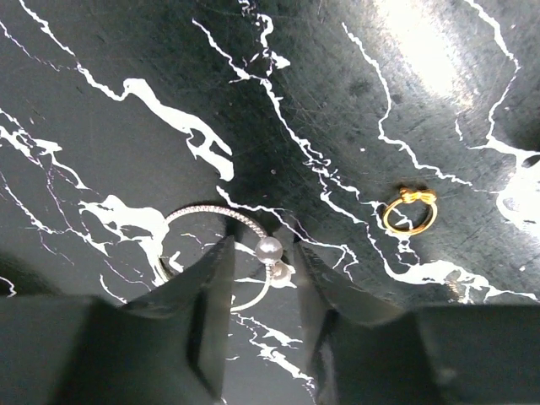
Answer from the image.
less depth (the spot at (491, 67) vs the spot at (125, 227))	The spot at (491, 67).
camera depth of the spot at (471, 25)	105 mm.
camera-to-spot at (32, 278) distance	169 mm.
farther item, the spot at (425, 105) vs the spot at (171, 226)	The spot at (171, 226).
